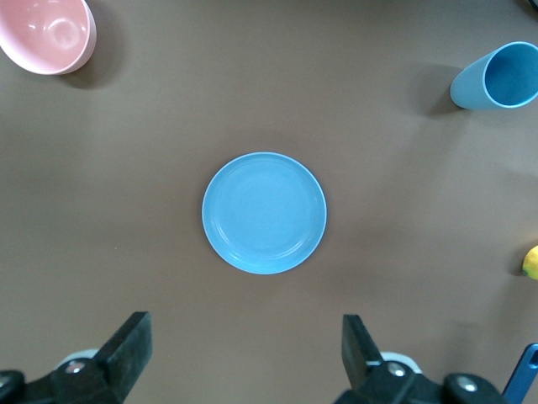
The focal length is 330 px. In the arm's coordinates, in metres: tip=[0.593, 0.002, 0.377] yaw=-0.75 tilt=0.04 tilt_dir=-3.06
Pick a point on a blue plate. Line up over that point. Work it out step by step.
Blue plate: at (264, 208)
Spot straight below the gripper: (268, 206)
Offset right in the image ≈ -0.007 m
Offset up in the image ≈ -0.003 m
Image right, in the arm's axes = (cos(yaw), sin(yaw)) = (cos(-0.75), sin(-0.75)) = (0.732, -0.682)
Image up, in the arm's axes = (-sin(yaw), cos(yaw)) = (0.682, 0.732)
Move = offset right · image right + offset up · image up = -0.007 · (0.732, -0.682) + (-0.003) · (0.682, 0.732) = (-0.007, 0.003) m
Target = tip + move = (0.593, 0.002) + (-0.007, 0.003) = (0.586, 0.005) m
Length of the move = √((-0.007)² + 0.003²) = 0.008 m
Already lined up (within 0.02 m)? 0.008 < 0.02, so yes
